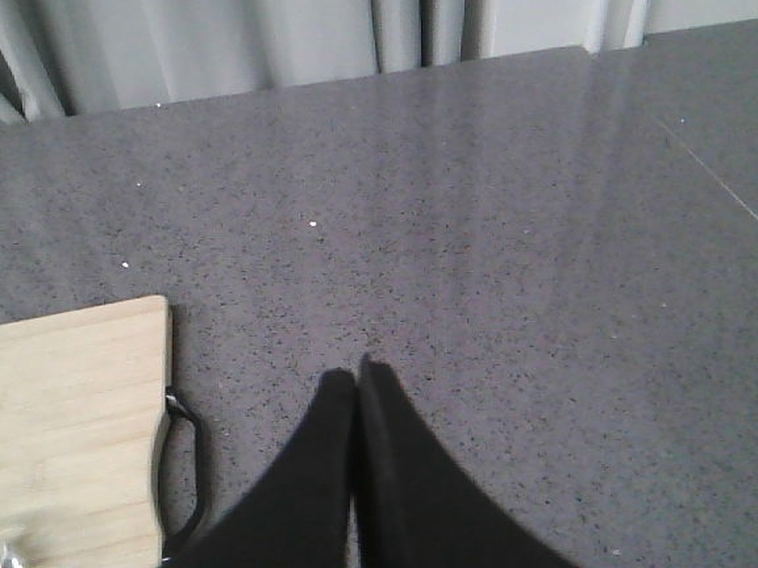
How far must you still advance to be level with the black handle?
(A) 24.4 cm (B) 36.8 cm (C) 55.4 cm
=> A
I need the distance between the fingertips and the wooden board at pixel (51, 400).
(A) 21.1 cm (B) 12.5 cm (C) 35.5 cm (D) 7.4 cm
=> C
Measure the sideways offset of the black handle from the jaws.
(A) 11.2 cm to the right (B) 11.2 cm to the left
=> B
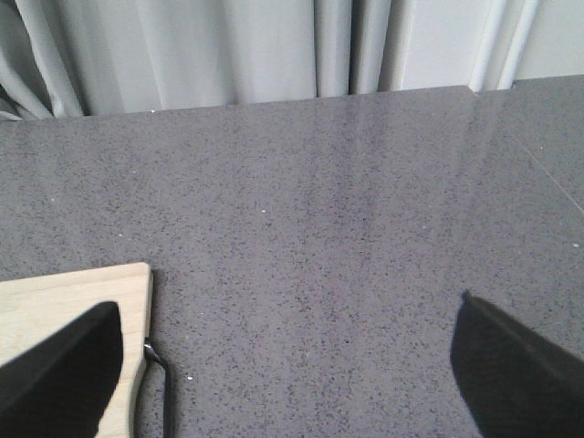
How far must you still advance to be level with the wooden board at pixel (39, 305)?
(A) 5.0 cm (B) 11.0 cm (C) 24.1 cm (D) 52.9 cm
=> C
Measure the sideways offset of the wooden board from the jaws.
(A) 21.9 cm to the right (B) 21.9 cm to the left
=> B
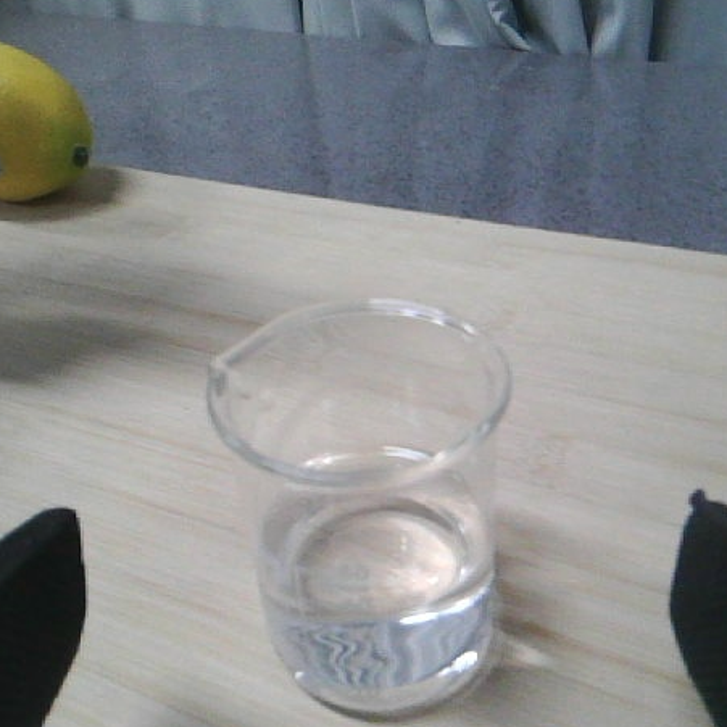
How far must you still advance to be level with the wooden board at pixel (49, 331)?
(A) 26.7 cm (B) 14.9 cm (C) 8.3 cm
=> B
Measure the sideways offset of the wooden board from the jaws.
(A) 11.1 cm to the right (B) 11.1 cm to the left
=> B
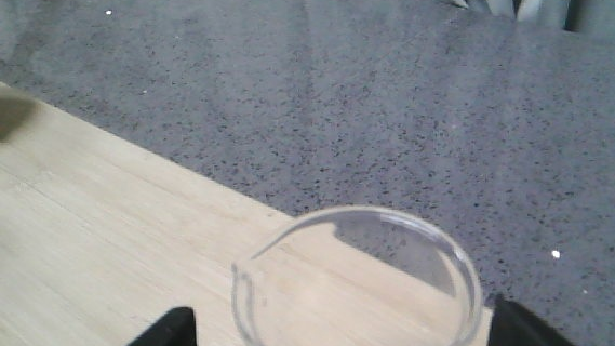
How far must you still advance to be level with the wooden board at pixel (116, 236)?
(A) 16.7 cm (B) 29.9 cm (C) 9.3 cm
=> C
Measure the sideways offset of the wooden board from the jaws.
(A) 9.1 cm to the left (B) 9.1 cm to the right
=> A
